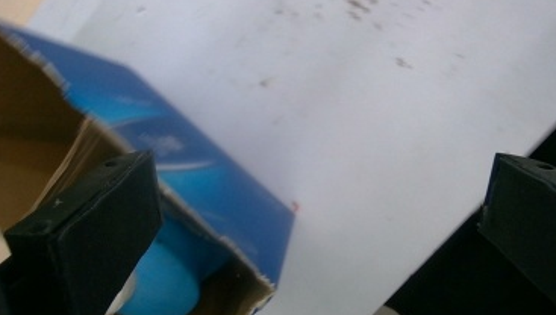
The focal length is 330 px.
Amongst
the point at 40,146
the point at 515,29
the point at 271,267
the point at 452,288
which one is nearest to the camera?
the point at 271,267

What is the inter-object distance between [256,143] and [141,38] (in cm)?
16.8

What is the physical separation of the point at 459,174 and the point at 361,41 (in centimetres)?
17.5

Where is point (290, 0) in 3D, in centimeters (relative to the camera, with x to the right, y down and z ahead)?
(1.3, -16.3, 33.7)

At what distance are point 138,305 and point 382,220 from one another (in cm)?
24.6

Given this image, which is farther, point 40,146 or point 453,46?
point 453,46

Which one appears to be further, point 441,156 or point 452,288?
point 452,288

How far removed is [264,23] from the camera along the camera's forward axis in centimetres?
34.2

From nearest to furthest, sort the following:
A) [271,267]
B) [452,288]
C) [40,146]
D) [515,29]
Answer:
[271,267]
[40,146]
[515,29]
[452,288]

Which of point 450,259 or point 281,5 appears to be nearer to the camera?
point 281,5

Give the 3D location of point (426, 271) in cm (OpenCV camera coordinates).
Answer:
(21.6, 16.6, 47.2)

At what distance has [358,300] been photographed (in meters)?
0.365

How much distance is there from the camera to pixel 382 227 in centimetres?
35.4

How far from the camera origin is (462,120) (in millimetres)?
335

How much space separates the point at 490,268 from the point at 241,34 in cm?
46.6

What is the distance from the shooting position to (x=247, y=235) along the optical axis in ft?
0.744

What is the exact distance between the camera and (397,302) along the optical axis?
0.497 metres

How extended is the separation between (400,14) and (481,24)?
82 mm

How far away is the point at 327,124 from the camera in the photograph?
13.67 inches

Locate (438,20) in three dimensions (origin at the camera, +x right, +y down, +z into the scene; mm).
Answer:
(164, -140, 326)

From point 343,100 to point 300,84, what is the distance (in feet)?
0.157

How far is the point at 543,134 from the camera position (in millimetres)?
329

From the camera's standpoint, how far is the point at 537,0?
0.316m
